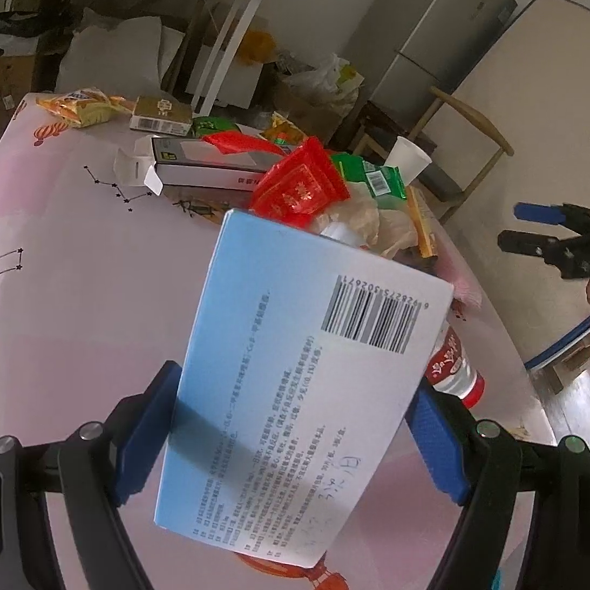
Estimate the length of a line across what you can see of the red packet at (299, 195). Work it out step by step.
True size ≈ 5.8 cm
Edges: (275, 164), (316, 216)
Apparent size = √((316 − 275)² + (216 − 164)²) = 66 px
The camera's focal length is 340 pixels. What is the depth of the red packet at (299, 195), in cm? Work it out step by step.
Depth = focal length × true size / apparent size = 340 × 5.8 / 66 = 29.9 cm
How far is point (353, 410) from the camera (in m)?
0.092
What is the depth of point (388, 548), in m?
0.166
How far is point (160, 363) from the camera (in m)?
0.189
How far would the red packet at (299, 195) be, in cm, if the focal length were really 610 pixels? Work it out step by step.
Depth = focal length × true size / apparent size = 610 × 5.8 / 66 = 53.6 cm
